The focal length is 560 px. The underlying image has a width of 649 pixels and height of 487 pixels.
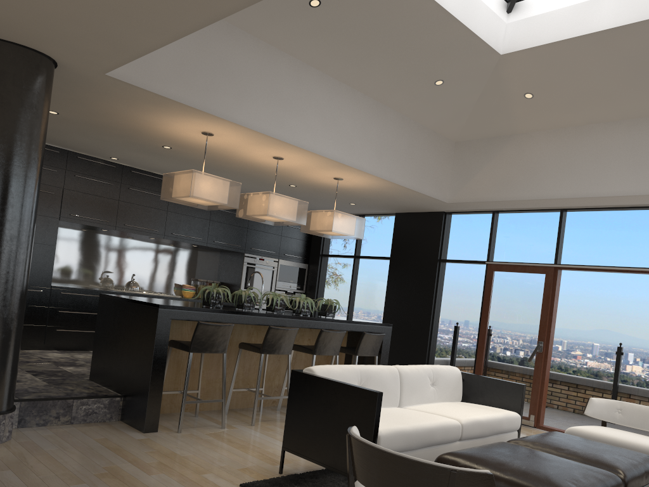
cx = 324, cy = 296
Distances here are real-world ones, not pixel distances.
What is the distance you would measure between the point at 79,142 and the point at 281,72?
275cm

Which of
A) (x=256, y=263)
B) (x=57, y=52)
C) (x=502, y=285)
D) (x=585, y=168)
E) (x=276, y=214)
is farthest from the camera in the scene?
(x=256, y=263)

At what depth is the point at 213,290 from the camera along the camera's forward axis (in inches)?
208

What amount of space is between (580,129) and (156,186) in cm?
546

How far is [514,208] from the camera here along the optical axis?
7.37 m

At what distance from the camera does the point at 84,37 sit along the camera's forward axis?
11.6 ft

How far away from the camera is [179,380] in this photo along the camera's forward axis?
17.9 ft

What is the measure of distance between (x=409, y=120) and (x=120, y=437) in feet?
15.7

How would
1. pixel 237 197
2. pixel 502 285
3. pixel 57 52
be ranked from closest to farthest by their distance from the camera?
pixel 57 52 → pixel 237 197 → pixel 502 285

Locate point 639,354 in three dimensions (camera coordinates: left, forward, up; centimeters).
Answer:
(-443, 787, -80)

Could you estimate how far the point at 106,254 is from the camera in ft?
26.6

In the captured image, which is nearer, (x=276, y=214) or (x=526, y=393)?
(x=276, y=214)

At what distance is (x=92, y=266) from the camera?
26.2 feet

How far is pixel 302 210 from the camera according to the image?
19.8 ft

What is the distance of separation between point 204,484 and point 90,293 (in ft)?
14.8

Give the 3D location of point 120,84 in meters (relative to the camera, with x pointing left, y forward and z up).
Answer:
(1.59, 4.34, 1.65)

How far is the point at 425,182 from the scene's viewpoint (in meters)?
7.06

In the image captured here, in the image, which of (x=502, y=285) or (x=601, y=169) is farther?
(x=502, y=285)

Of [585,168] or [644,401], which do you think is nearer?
[585,168]

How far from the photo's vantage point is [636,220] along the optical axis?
6.37 meters

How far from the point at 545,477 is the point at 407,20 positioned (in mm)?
4019

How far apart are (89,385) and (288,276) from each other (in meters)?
4.91

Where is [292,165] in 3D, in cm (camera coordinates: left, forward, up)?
(36, 634, 150)
